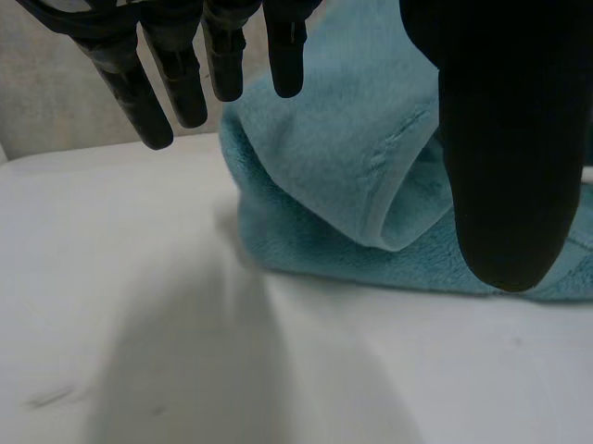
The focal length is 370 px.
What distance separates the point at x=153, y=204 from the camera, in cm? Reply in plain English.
Seen from the camera, the point at x=153, y=204 lies at a depth of 39.1 centimetres.
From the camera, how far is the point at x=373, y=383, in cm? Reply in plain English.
From the lens, the point at x=373, y=383 is about 16.5 centimetres away.
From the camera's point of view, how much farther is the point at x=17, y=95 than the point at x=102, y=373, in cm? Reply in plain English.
The difference in camera distance, the point at x=17, y=95 minus the point at x=102, y=373, is 41.1 centimetres.
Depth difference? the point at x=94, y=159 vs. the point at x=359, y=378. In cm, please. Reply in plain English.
The front-to-back separation from the point at x=359, y=378 back to the point at x=94, y=159 is 40.2 centimetres.
